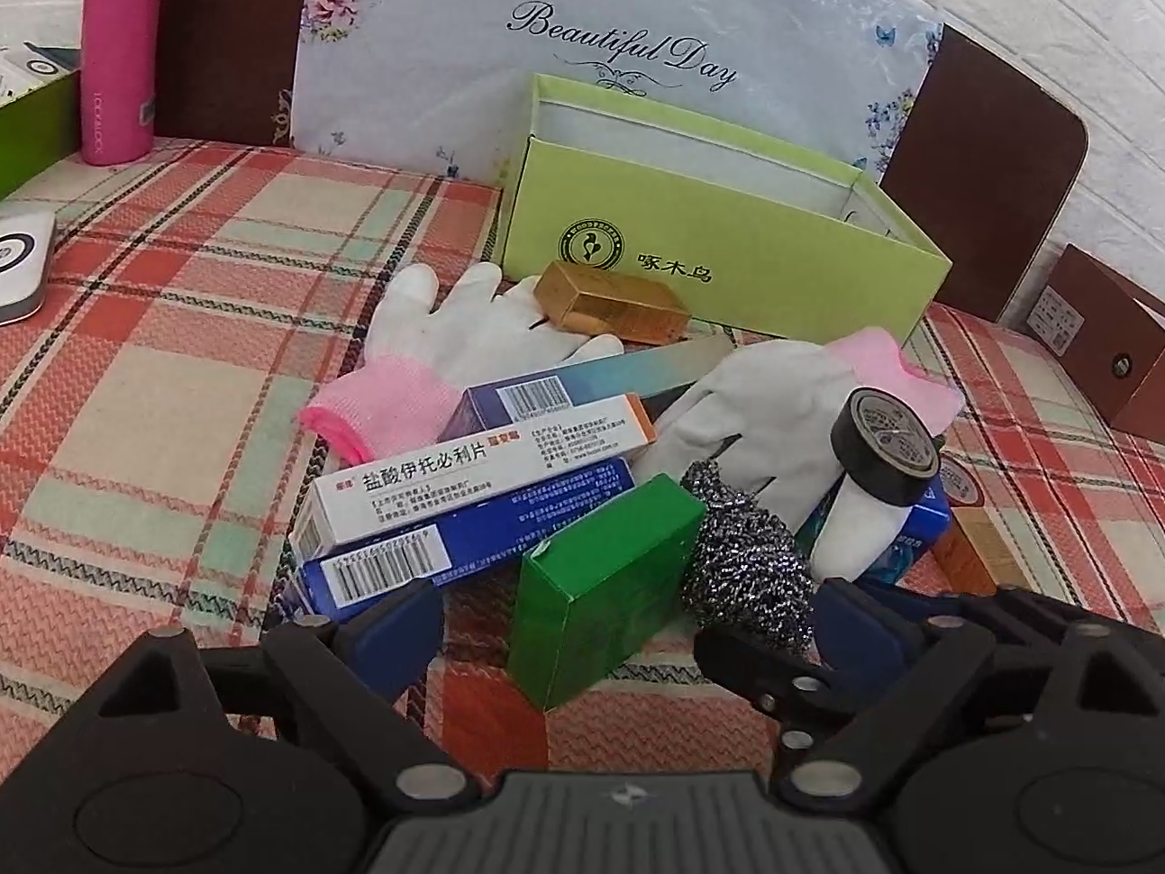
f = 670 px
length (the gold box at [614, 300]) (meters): 0.088
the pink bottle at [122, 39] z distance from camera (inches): 12.4
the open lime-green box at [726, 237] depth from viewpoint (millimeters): 370
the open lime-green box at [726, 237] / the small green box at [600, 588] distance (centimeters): 25.4
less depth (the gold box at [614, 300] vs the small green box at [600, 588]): small green box
